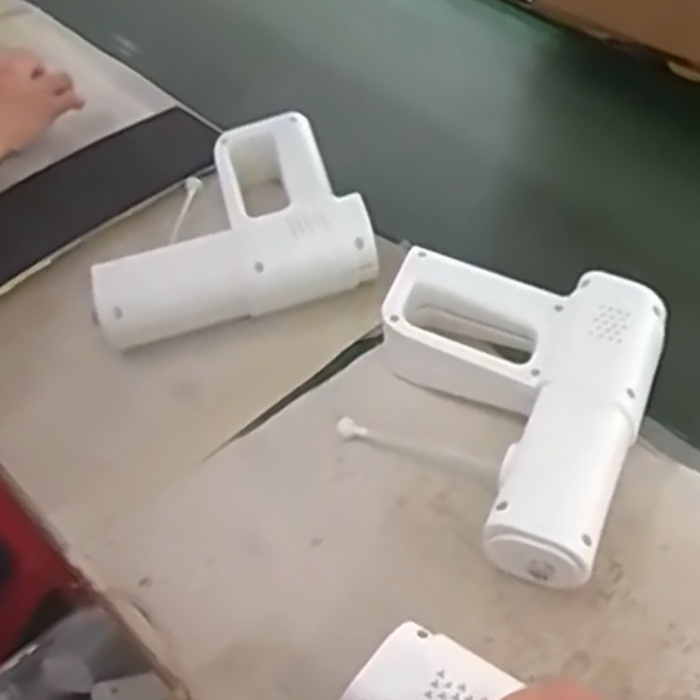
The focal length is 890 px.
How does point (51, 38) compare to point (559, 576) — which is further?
point (51, 38)

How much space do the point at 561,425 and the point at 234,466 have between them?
0.720ft

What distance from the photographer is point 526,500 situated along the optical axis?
509mm

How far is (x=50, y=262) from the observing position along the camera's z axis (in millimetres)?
733

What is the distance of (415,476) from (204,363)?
189mm

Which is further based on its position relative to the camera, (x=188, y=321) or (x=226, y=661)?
(x=188, y=321)

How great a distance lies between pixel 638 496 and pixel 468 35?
704mm

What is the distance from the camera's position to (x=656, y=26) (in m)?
0.846

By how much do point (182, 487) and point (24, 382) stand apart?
17.5cm

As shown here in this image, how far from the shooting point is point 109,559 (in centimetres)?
56.4

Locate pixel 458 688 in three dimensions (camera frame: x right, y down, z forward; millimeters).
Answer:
(53, 166, 430)

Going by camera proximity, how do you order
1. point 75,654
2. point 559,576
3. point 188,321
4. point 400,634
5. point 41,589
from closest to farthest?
point 400,634 < point 559,576 < point 188,321 < point 75,654 < point 41,589

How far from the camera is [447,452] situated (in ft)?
1.947

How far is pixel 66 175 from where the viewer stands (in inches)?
32.40

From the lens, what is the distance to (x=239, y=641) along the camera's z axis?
52.0 centimetres

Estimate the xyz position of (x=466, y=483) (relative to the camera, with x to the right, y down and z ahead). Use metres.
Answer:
(0.077, 0.088, 0.583)

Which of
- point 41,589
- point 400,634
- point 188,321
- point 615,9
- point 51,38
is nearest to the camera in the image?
point 400,634

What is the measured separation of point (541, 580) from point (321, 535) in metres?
0.139

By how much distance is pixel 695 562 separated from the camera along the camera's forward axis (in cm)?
52.9

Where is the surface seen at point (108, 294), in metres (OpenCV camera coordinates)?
(-0.176, -0.040, 0.651)

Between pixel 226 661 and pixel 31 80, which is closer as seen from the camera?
pixel 226 661

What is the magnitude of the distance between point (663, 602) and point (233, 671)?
0.254 metres

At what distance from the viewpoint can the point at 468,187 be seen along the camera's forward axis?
1085 millimetres
